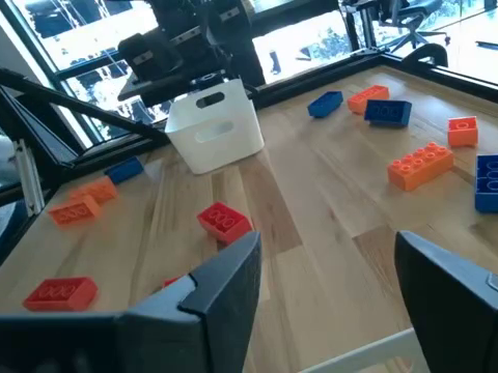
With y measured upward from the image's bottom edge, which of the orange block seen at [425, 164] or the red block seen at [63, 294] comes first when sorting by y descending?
The orange block.
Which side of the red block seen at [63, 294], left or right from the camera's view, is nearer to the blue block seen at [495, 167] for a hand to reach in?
Right.
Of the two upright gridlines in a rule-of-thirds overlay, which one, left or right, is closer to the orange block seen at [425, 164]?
Right.
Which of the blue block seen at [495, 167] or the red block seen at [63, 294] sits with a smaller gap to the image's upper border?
The blue block.
